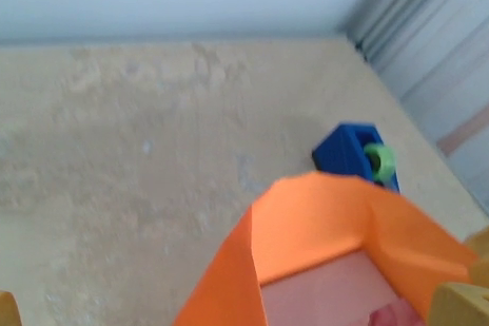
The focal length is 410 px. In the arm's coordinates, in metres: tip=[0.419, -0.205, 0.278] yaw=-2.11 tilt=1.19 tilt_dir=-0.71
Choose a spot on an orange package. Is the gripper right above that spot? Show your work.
Orange package: pixel (317, 221)
Where the gripper would land: below the picture
Offset right in the picture ≈ 0.101 m
Offset up in the picture ≈ 0.093 m
Picture right, in the arm's axes = (cos(yaw), sin(yaw)) = (cos(-2.11), sin(-2.11)) = (-0.513, -0.858)
Picture up, in the arm's axes = (-sin(yaw), cos(yaw)) = (0.858, -0.513)
Move = offset right × picture right + offset up × picture up = 0.101 × (-0.513, -0.858) + 0.093 × (0.858, -0.513) = (0.028, -0.134) m
New position = tip + move = (0.419, -0.205) + (0.028, -0.134) = (0.447, -0.339) m
Distance to move = √(0.028² + (-0.134)²) = 0.137 m
Lined up (within 0.02 m)? 0.137 ≥ 0.02, so no
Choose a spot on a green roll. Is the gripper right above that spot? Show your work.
Green roll: pixel (380, 154)
Where the gripper would land: below the picture
Offset right in the picture ≈ 0.276 m
Offset up in the picture ≈ 0.270 m
Picture right, in the arm's axes = (cos(yaw), sin(yaw)) = (cos(-2.11), sin(-2.11)) = (-0.513, -0.858)
Picture up, in the arm's axes = (-sin(yaw), cos(yaw)) = (0.858, -0.513)
Move = offset right × picture right + offset up × picture up = 0.276 × (-0.513, -0.858) + 0.270 × (0.858, -0.513) = (0.090, -0.375) m
New position = tip + move = (0.419, -0.205) + (0.090, -0.375) = (0.509, -0.580) m
Distance to move = √(0.090² + (-0.375)²) = 0.386 m
Lined up (within 0.02 m)? 0.386 ≥ 0.02, so no
